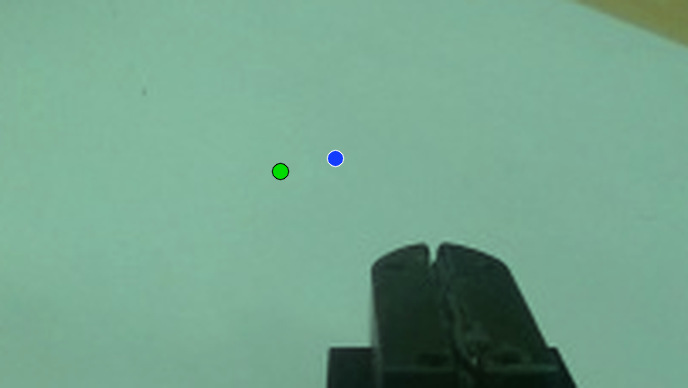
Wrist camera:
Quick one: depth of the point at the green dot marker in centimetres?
Maybe 22 centimeters.
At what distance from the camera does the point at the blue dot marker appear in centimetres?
Close to 23 centimeters.
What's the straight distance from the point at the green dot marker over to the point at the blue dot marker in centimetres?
2 centimeters or so.
